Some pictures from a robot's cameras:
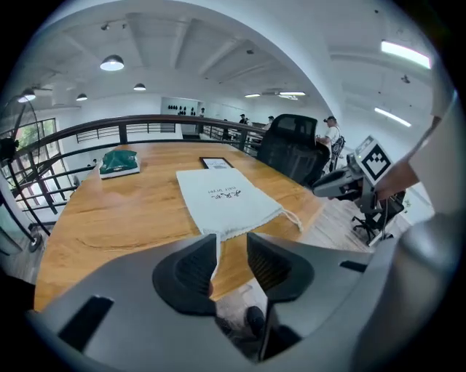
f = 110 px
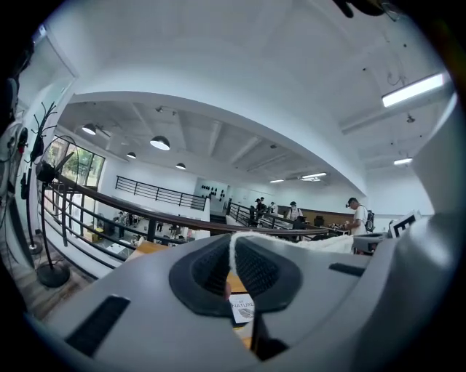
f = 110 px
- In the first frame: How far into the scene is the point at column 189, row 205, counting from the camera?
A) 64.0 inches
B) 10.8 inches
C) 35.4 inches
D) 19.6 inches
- B) 10.8 inches
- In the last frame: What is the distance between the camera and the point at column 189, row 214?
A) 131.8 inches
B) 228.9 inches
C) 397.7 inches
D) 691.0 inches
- B) 228.9 inches
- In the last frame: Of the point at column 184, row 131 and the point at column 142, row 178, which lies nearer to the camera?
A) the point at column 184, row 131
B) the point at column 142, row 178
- A) the point at column 184, row 131
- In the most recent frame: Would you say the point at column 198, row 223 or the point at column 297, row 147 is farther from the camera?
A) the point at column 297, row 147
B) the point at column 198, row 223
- A) the point at column 297, row 147
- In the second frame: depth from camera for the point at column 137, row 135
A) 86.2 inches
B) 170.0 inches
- B) 170.0 inches
